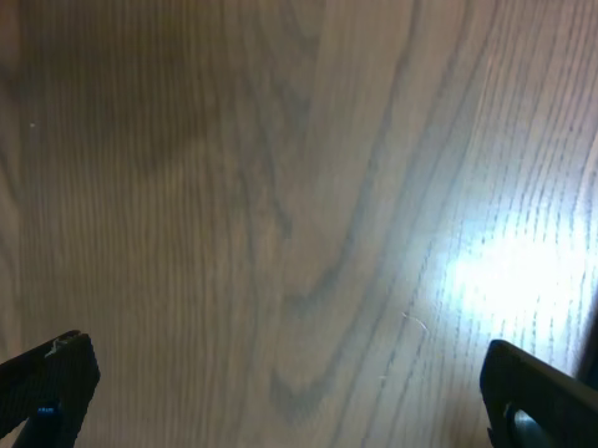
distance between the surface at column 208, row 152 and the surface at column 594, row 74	22.6 cm
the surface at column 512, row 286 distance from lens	26.0 cm
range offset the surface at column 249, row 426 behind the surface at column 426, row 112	4.7 cm
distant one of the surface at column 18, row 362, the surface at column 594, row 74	the surface at column 594, row 74
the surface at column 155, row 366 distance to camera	27.7 cm
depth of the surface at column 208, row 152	24.5 cm
